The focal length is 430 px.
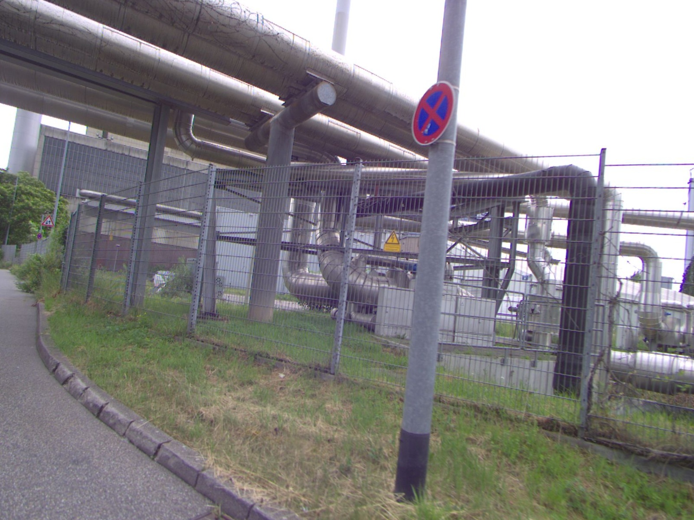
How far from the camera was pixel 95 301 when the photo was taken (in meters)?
9.29

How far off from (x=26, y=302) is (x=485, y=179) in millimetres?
13686

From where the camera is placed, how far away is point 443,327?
2753 millimetres

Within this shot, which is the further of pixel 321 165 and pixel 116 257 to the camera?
pixel 116 257

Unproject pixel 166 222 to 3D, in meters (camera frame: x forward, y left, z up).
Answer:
(7.06, 3.00, 0.59)

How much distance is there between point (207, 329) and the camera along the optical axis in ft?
21.1

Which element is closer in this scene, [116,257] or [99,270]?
[116,257]

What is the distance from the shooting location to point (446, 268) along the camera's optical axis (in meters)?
2.91

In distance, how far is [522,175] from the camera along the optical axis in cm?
437

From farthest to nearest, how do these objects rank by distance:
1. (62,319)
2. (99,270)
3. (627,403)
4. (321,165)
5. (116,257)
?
1. (627,403)
2. (99,270)
3. (116,257)
4. (62,319)
5. (321,165)

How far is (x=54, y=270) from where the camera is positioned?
501 inches

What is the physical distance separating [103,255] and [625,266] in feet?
30.9

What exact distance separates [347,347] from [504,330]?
1407 cm

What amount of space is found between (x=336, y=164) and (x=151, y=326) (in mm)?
4126

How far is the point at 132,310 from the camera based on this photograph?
7.80 meters

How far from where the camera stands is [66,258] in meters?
13.1

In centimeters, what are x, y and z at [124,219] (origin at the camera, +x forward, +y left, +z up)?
(845, 445, 78)

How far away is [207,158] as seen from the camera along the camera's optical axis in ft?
34.9

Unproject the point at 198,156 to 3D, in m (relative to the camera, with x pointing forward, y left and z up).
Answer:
(10.51, 3.64, 2.45)

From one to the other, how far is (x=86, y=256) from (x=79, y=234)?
1.22 m

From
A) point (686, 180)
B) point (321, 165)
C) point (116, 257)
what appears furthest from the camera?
point (116, 257)

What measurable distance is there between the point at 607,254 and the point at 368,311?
372 inches

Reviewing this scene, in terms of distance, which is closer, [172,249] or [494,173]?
[494,173]
